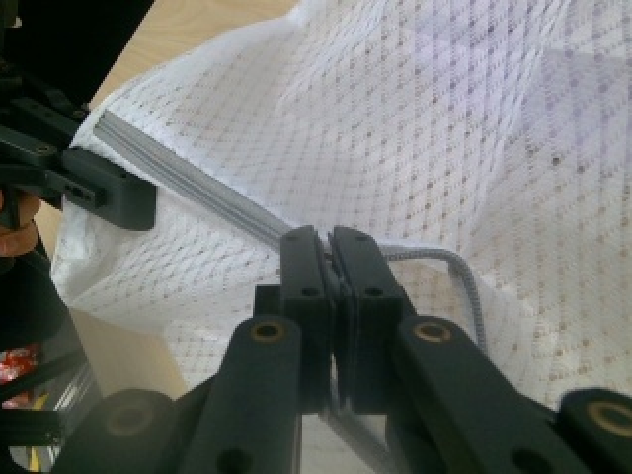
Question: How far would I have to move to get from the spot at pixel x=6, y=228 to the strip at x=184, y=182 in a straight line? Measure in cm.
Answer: 10.0 cm

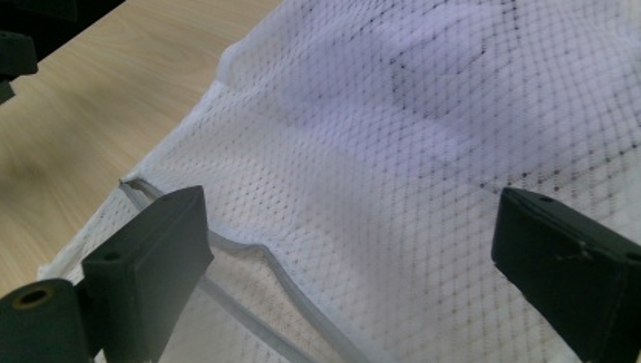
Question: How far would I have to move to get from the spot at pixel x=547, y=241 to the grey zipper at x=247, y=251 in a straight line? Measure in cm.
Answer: 15.5 cm

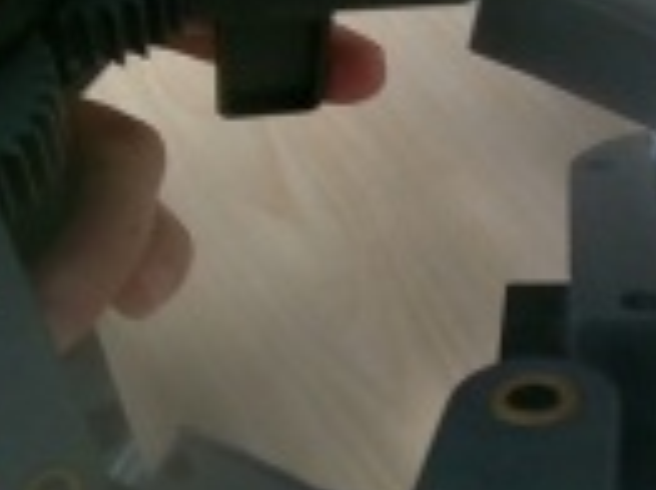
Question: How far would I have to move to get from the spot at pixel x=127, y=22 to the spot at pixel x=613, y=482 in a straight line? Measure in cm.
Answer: 11.2 cm

